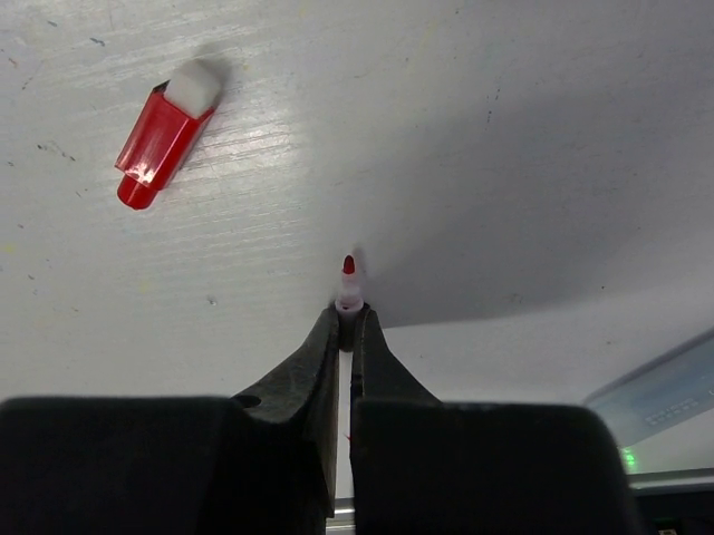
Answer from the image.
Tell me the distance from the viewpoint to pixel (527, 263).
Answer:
13.3 cm
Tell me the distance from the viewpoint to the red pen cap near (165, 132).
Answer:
10.0 cm
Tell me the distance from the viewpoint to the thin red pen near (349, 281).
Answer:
13.7 cm
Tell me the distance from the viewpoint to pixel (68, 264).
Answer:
14.0 cm
